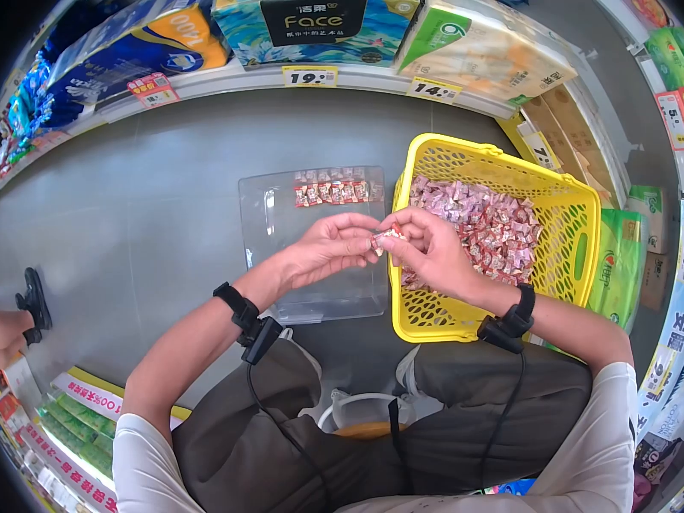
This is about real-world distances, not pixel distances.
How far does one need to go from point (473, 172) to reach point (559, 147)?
8.83 inches

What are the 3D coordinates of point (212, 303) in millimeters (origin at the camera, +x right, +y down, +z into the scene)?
(-153, 53, 278)

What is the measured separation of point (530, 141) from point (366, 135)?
15.38 inches

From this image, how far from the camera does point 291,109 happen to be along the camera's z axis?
1.690 ft

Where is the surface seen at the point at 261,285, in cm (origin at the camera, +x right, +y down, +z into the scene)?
(-10.2, 3.5, 32.1)

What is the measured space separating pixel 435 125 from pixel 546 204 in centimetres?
33.9

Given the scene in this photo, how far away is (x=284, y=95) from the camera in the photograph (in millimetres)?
491

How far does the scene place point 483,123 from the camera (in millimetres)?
542

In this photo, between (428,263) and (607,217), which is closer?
(428,263)

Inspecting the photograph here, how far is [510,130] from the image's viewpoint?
19.73 inches

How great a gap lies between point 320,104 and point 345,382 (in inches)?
27.23

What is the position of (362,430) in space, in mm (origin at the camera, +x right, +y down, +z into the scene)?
(40, 384, 490)

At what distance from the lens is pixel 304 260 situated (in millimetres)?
335

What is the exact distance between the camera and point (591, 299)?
0.372 m

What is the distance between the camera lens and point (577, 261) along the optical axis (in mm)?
414

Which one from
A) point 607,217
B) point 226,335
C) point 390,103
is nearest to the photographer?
point 226,335

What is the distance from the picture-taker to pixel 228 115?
0.495 metres

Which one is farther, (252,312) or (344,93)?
(344,93)

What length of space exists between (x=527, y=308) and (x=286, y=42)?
1.662ft

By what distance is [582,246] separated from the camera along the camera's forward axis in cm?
40.0

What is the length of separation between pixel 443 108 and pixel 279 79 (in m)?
0.390

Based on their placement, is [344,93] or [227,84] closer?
[227,84]

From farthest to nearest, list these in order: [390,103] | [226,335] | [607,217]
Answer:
[390,103]
[607,217]
[226,335]
